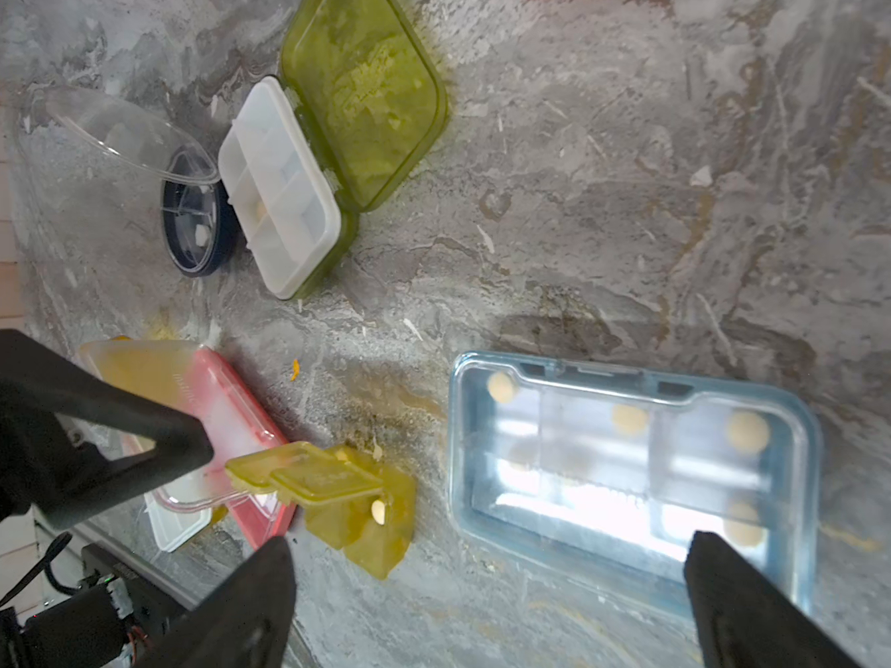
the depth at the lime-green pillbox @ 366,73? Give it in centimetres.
20.8cm
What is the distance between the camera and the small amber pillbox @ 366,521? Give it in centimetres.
20.5cm
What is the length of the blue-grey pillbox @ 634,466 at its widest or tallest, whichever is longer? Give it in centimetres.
11.7cm
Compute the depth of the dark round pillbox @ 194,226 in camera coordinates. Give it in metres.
0.268m
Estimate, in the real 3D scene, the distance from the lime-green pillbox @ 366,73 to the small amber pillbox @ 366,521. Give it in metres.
0.194m
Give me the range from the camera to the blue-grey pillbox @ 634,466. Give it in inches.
5.9in
